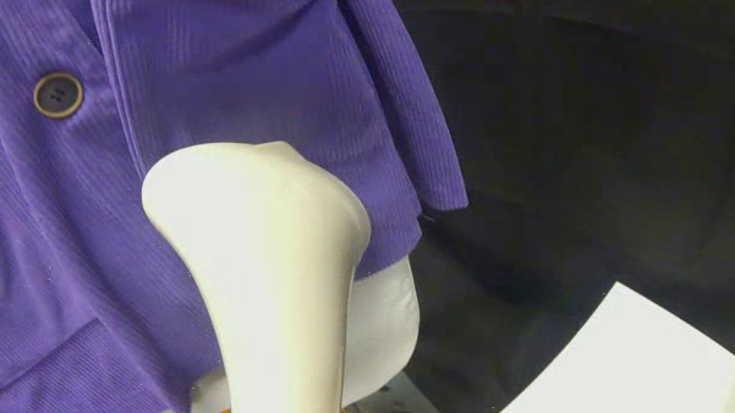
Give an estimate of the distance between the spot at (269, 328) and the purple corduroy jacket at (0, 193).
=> Best guess: 13.5 cm.
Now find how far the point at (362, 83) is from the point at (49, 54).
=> About 13.6 cm, straight-line.
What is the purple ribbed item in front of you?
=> It's a corduroy jacket.
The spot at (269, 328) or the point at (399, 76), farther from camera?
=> Looks like the point at (399, 76).
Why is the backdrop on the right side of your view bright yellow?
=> It's not yellow, it's black.
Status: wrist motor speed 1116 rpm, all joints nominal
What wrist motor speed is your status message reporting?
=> My wrist motor speed is reported as 1116 rpm.
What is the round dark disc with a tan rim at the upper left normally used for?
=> Fastening clothing.
